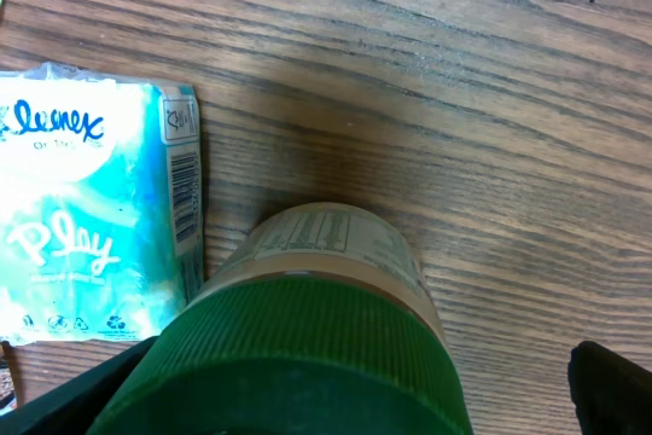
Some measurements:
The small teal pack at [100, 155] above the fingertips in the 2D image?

Yes.

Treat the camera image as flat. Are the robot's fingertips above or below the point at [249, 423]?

Above.

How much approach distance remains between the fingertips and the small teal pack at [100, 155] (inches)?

1.0 inches.

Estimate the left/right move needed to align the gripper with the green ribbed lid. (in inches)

Left: 0.5 inches.

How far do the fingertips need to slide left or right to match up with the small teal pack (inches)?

Left: 2.9 inches.

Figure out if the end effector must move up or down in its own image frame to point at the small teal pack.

Up.

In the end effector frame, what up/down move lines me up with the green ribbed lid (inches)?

Up: 1.1 inches.

